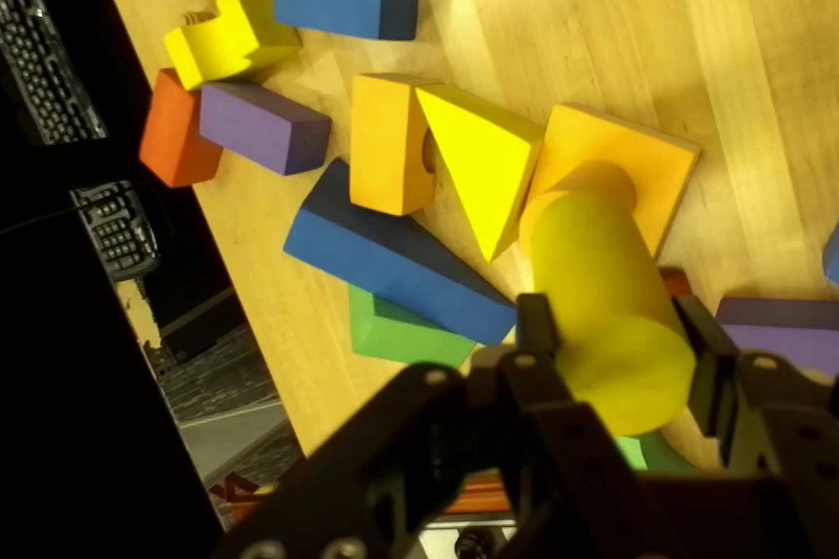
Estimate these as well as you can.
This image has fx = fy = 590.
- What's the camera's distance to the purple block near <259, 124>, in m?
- That's 0.369 metres.
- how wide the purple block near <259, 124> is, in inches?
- I'd say 1.9 inches.
